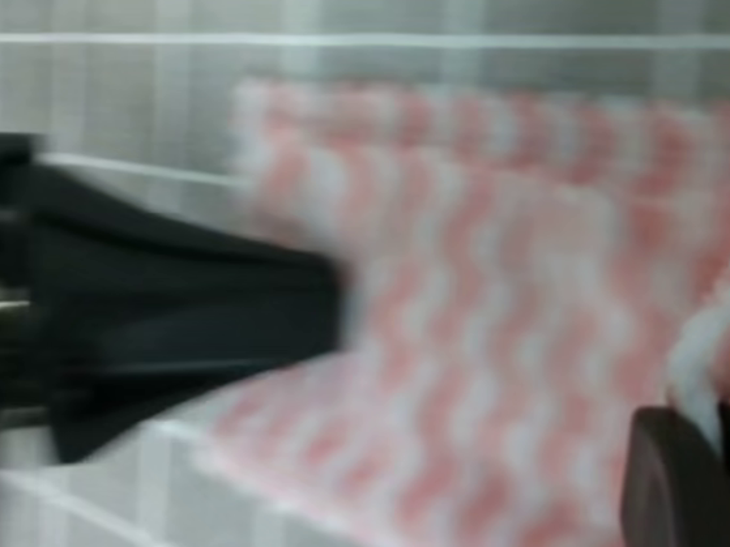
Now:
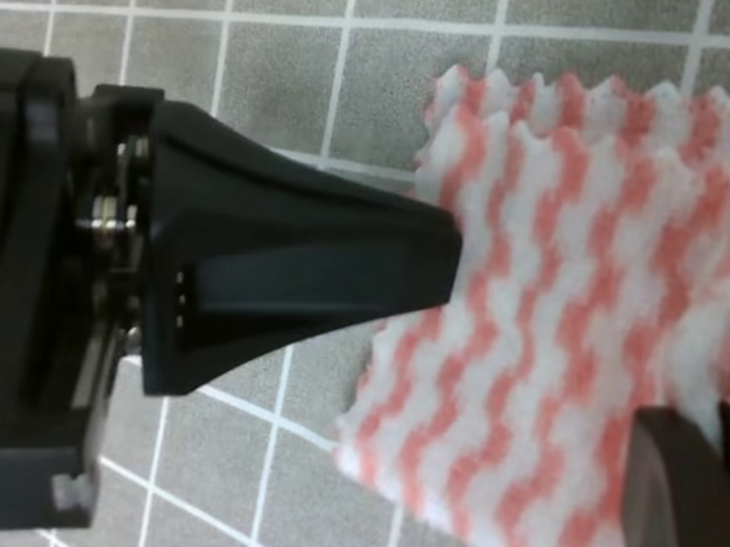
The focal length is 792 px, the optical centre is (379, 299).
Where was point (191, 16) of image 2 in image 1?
[49, 38]
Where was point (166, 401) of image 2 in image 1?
hidden
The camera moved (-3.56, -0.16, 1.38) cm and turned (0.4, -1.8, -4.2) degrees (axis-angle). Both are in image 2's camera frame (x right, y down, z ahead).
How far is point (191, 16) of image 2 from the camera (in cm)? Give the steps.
In image 1: (49, 38)
Lens distortion: small
Corrected for the turn = (49, 38) rotated by (-0.4, 1.8, 4.2) degrees = (98, 25)
Disparity in x = 98 − 191 = -93 px
Pixels from centre = 98 − 379 = -281 px
Depth = (focal length × move right − pixels from centre × move ahead) ÷ disparity = (792 × (-3.56) − (-281) × 1.38) ÷ (-93) = (-2819.52 − (-387.78)) ÷ (-93) = -2431.74 ÷ (-93) = 26.1 cm
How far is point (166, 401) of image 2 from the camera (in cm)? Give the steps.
In image 1: hidden, so can't triangulate
Estimated depth ≈ 27.4 cm
